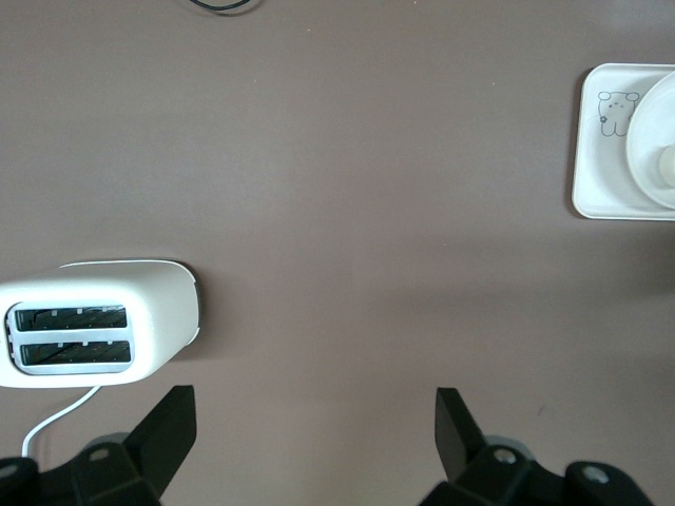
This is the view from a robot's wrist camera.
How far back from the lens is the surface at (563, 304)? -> 24.7 in
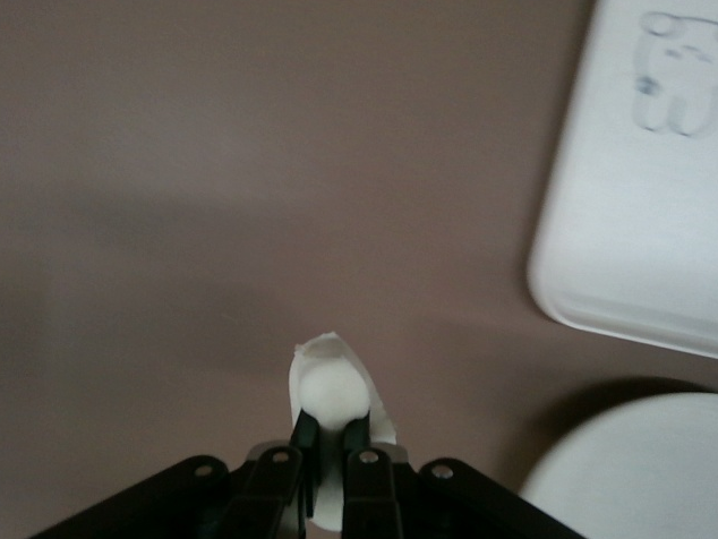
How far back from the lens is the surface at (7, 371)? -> 12.4 in
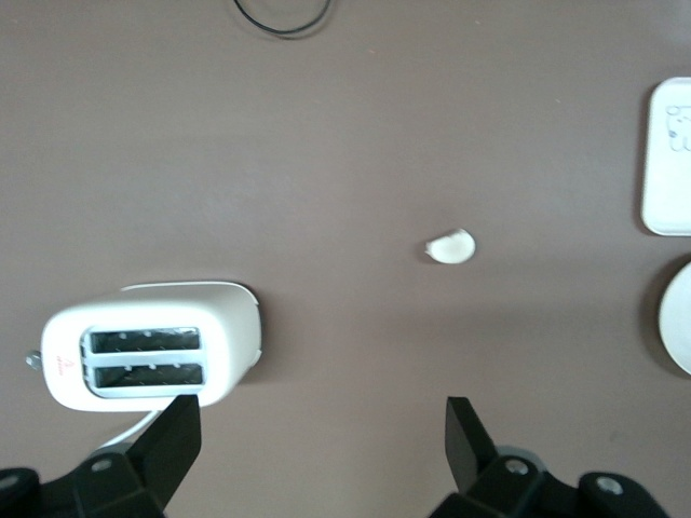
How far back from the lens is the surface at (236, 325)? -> 20.1 in
